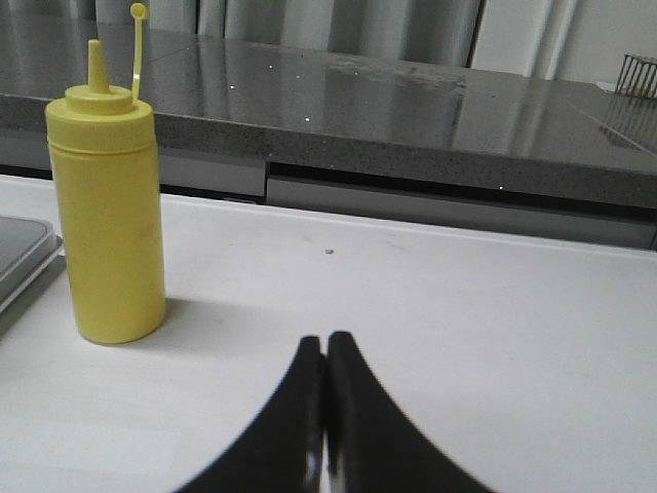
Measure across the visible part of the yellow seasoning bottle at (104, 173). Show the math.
Real size ≈ 19.6 cm
Edge pixels: (94, 40), (117, 342)
Size in pixels = √((117 − 94)² + (342 − 40)²) = 303 px
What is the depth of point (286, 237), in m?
0.528
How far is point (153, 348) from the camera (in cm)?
35.8
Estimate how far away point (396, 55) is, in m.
1.088
